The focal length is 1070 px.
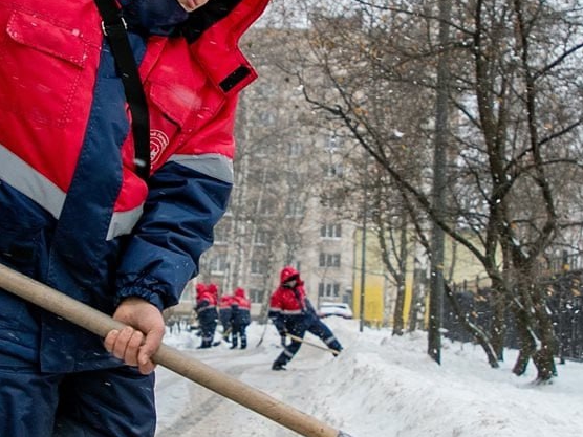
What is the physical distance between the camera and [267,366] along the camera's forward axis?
1899cm

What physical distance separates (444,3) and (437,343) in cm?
556

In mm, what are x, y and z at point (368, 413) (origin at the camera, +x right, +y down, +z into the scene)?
(658, 1651, 9100)

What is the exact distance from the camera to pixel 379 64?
11.4 metres

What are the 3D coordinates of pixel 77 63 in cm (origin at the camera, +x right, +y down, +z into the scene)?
(-52, -38, 265)

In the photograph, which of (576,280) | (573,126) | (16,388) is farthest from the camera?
(576,280)

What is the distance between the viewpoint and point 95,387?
2.74m

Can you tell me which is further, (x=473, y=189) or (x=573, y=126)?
(x=473, y=189)

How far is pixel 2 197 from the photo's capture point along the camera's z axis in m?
2.62

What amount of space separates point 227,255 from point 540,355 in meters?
41.7

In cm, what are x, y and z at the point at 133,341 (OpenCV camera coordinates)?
(-37, 29, 259)

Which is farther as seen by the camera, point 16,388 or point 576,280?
point 576,280

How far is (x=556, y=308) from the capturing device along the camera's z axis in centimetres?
1521

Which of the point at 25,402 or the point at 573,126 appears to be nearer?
the point at 25,402

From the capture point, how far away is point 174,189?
9.36 ft

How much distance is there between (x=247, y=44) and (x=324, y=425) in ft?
74.7

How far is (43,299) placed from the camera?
2573mm

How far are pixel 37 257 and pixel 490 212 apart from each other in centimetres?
901

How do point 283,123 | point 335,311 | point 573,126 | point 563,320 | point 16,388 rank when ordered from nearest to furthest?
point 16,388, point 573,126, point 563,320, point 283,123, point 335,311

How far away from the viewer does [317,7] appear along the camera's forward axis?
39.9 feet

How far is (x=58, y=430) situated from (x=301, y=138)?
37157 millimetres

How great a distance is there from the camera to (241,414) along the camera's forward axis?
936 cm

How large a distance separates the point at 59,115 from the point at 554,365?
931cm
